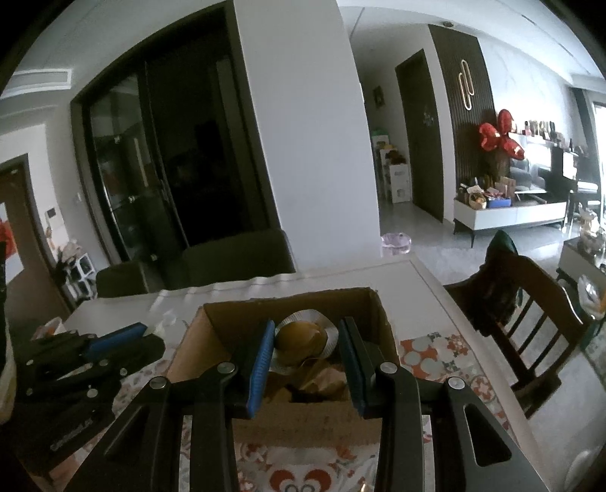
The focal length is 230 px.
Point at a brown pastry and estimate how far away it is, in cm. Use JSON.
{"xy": [299, 340], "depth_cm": 11.4}
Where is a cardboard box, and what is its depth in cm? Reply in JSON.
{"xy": [219, 325], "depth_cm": 31.3}
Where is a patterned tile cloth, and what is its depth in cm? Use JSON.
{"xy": [436, 356], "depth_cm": 31.5}
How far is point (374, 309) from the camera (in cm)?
26.6
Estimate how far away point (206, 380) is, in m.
0.070
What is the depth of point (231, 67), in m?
1.009
